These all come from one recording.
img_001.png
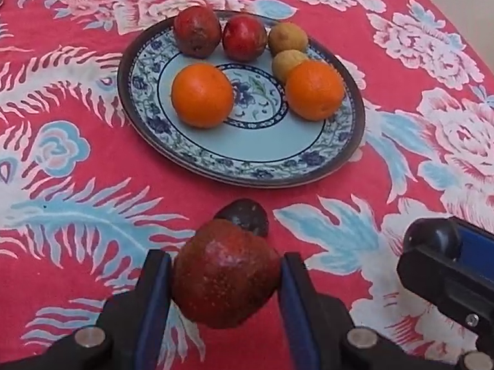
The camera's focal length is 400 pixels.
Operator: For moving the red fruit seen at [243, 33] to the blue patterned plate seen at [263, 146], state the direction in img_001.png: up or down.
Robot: down
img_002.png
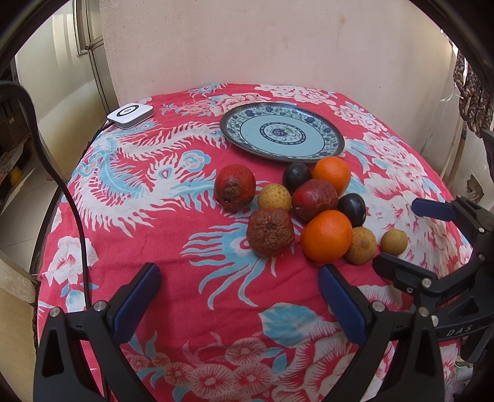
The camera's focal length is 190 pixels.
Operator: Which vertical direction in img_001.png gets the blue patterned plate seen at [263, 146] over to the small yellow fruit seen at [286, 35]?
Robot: up
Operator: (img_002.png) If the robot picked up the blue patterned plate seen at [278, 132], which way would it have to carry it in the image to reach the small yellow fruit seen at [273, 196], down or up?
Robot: down
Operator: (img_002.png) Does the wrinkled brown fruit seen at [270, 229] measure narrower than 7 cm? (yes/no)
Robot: yes
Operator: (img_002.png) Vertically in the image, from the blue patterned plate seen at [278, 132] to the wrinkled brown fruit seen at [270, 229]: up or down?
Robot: down
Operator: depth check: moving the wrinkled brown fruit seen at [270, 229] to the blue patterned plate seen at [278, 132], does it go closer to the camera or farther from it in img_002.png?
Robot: farther
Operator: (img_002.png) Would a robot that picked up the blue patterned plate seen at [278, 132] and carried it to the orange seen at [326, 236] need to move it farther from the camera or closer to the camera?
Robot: closer
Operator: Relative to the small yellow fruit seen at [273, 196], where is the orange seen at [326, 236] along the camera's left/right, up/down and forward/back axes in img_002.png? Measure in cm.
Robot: 2.5 right; 2.4 down; 2.9 back
